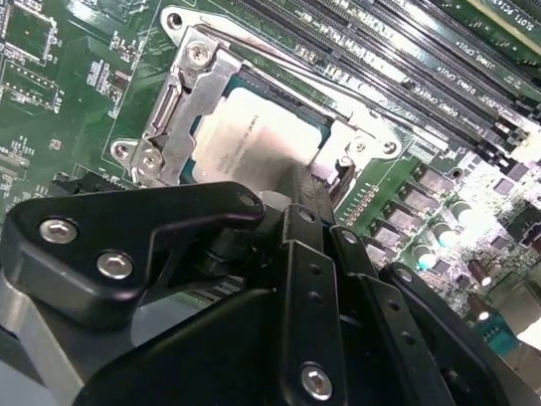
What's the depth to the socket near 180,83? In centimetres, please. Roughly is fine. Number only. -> 15
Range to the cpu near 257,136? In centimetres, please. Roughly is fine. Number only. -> 15
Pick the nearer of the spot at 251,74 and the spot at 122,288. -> spot at 122,288
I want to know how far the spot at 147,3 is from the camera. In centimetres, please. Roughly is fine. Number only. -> 14
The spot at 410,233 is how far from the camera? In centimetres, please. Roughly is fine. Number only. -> 18
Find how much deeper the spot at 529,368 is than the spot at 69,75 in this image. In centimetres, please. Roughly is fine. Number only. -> 3
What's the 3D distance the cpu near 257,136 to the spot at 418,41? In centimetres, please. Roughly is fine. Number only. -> 7
